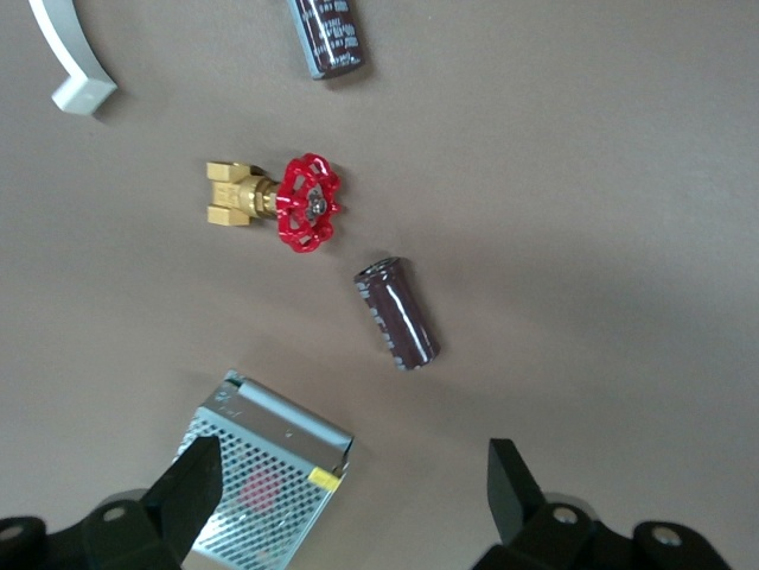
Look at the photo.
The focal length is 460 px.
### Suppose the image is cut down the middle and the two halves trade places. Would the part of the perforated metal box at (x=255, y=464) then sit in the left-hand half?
no

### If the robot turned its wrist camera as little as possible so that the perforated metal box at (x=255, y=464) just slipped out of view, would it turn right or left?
right

